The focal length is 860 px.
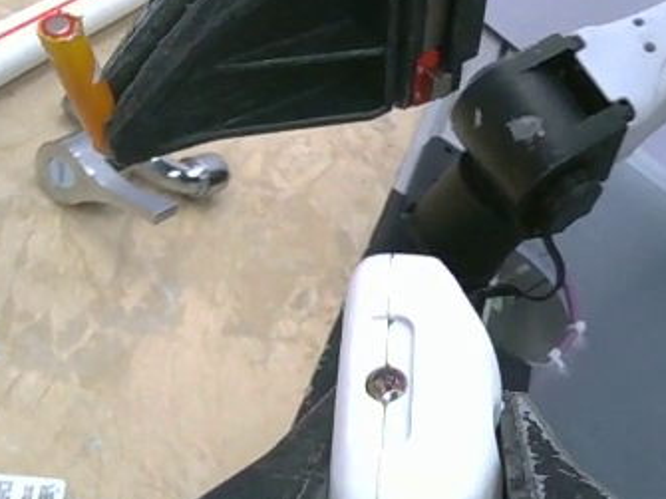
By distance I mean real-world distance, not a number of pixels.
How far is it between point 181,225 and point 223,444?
11.9cm

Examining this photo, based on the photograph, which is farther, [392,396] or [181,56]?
[181,56]

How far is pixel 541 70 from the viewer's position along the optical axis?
0.433m

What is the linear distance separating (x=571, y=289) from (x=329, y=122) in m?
0.340

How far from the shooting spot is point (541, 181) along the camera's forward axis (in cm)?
41.5

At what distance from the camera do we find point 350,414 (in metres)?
0.105

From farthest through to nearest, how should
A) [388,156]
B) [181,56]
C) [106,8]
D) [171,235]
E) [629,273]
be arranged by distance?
[629,273] → [388,156] → [106,8] → [171,235] → [181,56]

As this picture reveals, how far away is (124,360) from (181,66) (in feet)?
0.611

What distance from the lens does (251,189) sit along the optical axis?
1.581 ft

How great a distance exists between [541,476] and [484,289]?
0.414 m

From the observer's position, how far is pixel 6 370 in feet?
1.166

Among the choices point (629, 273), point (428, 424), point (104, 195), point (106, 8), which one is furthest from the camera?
point (629, 273)

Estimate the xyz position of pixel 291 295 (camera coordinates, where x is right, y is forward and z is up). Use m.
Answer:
(-0.020, 0.450, -0.024)

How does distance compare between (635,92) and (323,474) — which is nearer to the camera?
(323,474)

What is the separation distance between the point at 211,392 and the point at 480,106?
19.3 centimetres

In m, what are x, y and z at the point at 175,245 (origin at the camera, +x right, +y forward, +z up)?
(-0.074, 0.434, 0.002)

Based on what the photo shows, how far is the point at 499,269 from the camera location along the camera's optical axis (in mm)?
531

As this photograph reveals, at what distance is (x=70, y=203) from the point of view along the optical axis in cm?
41.1

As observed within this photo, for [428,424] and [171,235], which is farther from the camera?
[171,235]

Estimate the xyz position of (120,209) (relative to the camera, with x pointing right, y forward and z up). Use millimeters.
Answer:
(-99, 430, 19)

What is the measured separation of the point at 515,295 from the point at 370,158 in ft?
0.420

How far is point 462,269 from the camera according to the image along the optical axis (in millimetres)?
490

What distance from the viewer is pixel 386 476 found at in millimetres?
98
